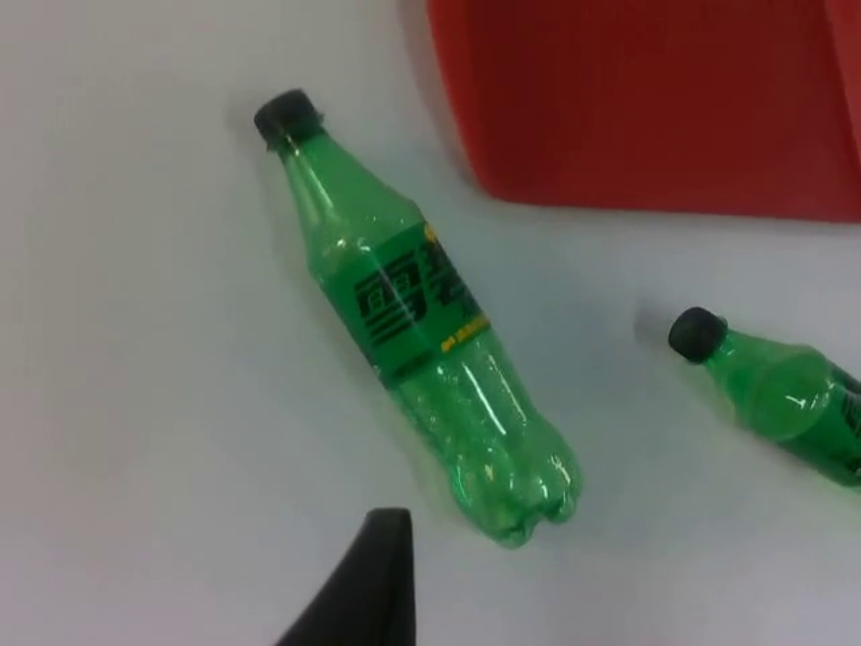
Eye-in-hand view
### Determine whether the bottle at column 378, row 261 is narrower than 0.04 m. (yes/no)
No.

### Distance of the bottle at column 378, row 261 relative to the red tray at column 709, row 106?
The Euclidean distance from the red tray at column 709, row 106 to the bottle at column 378, row 261 measures 0.303 m.

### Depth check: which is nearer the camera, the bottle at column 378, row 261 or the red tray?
Of the bottle at column 378, row 261 and the red tray, the lower depth value goes to the bottle.

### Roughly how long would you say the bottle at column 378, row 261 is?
The estimate for the length of the bottle at column 378, row 261 is 0.236 m.

